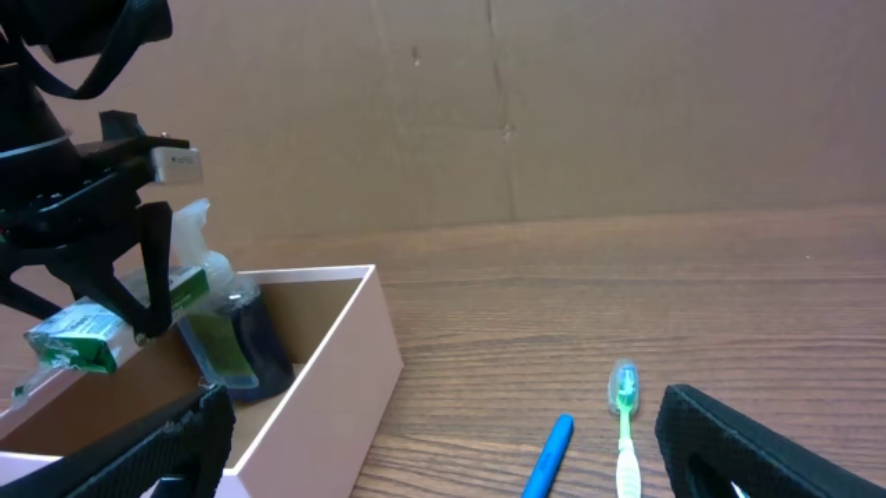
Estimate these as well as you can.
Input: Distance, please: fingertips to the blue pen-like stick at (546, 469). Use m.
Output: 0.211
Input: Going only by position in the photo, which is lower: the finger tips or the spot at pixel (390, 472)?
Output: the spot at pixel (390, 472)
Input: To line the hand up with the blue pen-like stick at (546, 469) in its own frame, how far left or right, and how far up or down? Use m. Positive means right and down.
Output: +0.064, +0.163
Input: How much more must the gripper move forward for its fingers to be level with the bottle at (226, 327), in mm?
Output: 224
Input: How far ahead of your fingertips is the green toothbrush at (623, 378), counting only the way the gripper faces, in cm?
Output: 17.5
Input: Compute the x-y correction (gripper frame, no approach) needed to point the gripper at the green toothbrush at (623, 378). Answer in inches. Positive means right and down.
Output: +5.0, +5.6
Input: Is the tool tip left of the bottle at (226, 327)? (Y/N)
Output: N
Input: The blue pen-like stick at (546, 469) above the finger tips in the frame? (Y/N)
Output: N
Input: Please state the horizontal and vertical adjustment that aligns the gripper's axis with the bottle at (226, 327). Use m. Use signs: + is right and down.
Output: -0.171, +0.135
